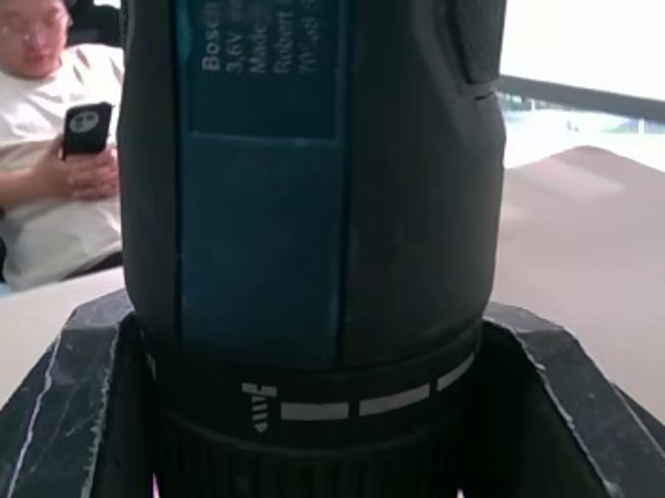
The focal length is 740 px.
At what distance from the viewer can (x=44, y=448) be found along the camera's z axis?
60 millimetres

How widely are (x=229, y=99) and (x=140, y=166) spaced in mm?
11

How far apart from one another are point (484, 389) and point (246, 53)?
1.80 inches

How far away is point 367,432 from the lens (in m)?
0.072

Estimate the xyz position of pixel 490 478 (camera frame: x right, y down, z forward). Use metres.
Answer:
(0.017, 0.024, 0.082)

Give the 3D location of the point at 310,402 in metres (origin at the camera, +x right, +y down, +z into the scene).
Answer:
(-0.002, 0.014, 0.069)

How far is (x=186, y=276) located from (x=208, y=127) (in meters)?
0.014

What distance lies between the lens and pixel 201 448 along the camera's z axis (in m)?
0.075

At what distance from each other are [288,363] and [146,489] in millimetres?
25

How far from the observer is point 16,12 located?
4.055 ft

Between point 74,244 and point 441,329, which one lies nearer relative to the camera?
point 441,329

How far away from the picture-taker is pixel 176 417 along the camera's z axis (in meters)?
0.075

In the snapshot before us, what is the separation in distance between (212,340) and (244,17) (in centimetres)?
2.9

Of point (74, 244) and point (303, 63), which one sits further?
point (74, 244)

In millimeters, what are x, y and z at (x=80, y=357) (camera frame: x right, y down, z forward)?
(-24, 11, 71)

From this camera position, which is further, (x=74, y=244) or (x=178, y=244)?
(x=74, y=244)

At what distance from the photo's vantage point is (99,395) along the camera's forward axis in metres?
0.065

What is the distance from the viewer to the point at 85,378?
6.7 centimetres

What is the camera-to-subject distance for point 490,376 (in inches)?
3.23

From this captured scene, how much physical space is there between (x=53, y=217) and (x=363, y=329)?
52.36 inches

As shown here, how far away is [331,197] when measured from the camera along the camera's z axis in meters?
0.062
